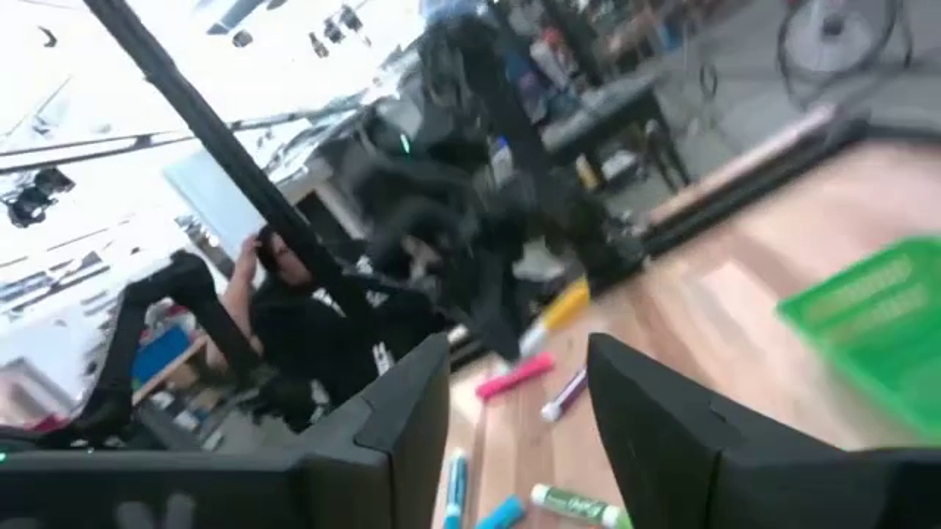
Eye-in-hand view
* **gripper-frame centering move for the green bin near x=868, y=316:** 0.294 m right; 0.107 m down
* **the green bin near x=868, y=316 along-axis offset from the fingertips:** 0.232 m
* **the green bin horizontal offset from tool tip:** 0.294 m right
